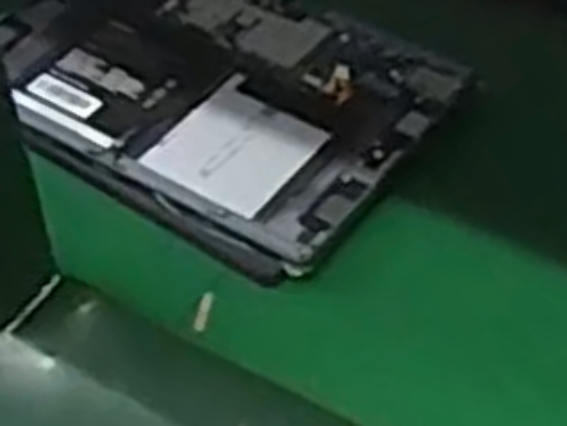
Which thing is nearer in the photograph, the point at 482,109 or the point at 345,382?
the point at 345,382

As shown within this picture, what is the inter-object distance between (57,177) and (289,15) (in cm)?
17.2

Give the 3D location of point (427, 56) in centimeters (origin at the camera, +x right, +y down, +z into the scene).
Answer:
(8.0, -8.7, 72.1)

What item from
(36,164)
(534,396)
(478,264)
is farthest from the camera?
(36,164)

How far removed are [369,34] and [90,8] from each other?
16.6 cm

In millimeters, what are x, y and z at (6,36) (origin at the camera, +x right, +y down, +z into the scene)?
(-157, -100, 752)

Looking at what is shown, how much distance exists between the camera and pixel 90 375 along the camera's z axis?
58.4 cm

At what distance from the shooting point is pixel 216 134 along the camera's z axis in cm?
68.5

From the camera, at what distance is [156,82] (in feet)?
2.350

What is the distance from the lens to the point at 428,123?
679mm

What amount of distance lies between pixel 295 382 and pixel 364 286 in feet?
0.213

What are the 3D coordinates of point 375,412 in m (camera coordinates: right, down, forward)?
(0.040, 0.087, 0.565)

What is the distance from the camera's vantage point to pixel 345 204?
646mm

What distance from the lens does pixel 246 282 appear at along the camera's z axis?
2.050 ft

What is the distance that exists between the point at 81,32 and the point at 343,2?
152 millimetres

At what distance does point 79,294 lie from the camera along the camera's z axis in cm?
61.1

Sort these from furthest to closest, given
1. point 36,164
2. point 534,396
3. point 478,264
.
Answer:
point 36,164 → point 478,264 → point 534,396

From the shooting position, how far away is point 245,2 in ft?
2.503

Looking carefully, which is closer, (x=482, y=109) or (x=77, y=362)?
(x=77, y=362)

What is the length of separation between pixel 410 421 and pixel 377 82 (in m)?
0.219

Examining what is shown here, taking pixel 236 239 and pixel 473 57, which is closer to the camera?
pixel 236 239

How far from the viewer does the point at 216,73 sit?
71.9 centimetres

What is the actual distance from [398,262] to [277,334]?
70 mm
